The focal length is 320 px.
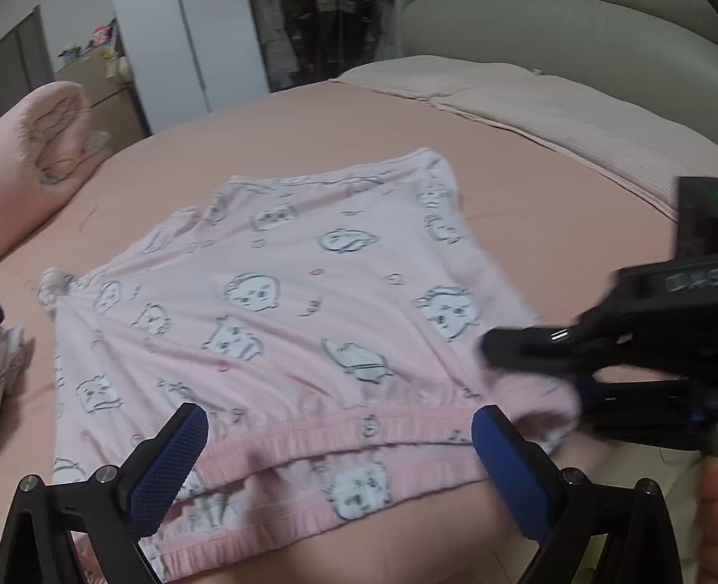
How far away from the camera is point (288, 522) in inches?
4.41

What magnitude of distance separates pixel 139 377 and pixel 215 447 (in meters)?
0.08

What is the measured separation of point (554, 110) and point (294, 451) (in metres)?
0.65

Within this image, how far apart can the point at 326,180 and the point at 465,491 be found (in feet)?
1.07

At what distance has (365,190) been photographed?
321 millimetres

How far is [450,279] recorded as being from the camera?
20.7cm

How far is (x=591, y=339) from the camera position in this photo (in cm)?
9.2

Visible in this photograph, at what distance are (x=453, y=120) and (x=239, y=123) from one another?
544mm

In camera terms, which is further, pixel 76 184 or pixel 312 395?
pixel 76 184

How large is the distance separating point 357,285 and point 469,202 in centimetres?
16.2

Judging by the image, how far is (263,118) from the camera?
0.72 m

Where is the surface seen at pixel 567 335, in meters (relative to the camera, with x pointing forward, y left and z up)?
(0.101, -0.078, -0.014)

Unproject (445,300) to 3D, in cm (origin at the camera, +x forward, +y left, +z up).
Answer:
(19.2, -5.2, -0.5)

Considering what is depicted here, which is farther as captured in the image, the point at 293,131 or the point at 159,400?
the point at 293,131

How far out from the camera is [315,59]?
1.66 m

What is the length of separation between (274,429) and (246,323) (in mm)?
76

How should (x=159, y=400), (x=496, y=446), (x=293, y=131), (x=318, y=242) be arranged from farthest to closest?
1. (x=293, y=131)
2. (x=318, y=242)
3. (x=159, y=400)
4. (x=496, y=446)

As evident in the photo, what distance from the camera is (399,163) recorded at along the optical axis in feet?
1.19

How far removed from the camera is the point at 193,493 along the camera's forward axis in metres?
0.11

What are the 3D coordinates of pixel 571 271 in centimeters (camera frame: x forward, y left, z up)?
(21.2, -16.5, 1.8)

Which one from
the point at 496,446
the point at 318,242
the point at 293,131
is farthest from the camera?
the point at 293,131

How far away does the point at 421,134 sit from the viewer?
0.47 metres

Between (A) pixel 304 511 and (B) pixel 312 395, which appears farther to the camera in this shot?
(B) pixel 312 395
